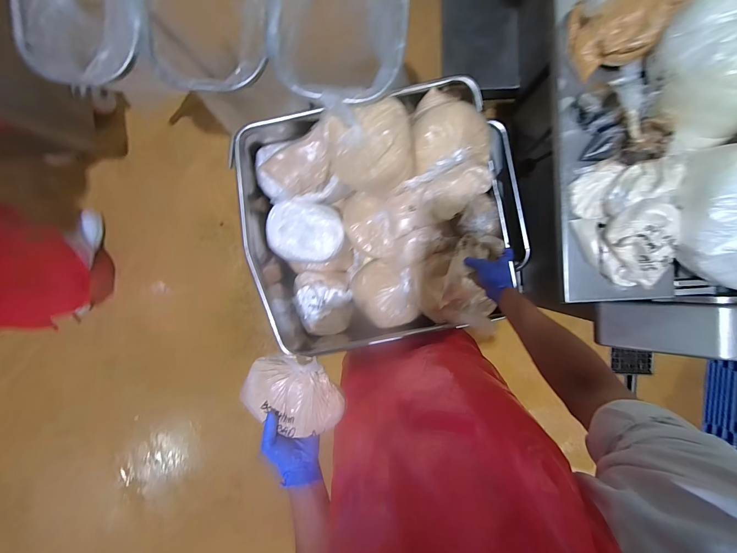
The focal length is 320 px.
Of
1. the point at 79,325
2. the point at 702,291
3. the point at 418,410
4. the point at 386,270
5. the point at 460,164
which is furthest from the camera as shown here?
the point at 79,325

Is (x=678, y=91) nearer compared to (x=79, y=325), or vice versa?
(x=678, y=91)

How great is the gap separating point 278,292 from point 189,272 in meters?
0.879

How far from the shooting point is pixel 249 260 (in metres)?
0.877

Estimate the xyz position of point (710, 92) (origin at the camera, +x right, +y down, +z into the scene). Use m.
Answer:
(0.530, -0.284, 0.489)

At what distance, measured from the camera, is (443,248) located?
0.858 metres

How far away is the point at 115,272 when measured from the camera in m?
1.659

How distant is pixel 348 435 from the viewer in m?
0.539

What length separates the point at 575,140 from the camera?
1.986 feet

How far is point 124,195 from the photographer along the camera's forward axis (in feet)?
5.323

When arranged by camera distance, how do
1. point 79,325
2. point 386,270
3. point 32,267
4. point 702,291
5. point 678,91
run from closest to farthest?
1. point 678,91
2. point 702,291
3. point 386,270
4. point 32,267
5. point 79,325

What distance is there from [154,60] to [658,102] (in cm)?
107.1

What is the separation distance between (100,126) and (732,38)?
2130 mm

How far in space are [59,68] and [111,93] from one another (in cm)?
79.3

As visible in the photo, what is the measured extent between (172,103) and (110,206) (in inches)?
24.08

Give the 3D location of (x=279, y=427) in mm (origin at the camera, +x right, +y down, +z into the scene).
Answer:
(-157, 265, 555)

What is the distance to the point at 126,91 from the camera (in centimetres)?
142.9

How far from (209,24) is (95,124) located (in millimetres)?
1017

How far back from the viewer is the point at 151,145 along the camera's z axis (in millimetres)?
1600

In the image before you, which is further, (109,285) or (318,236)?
(109,285)

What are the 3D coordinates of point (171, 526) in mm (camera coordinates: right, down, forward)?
(-1127, 1429, 1803)

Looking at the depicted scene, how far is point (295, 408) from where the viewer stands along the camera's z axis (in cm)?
55.4

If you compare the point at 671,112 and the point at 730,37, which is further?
the point at 671,112
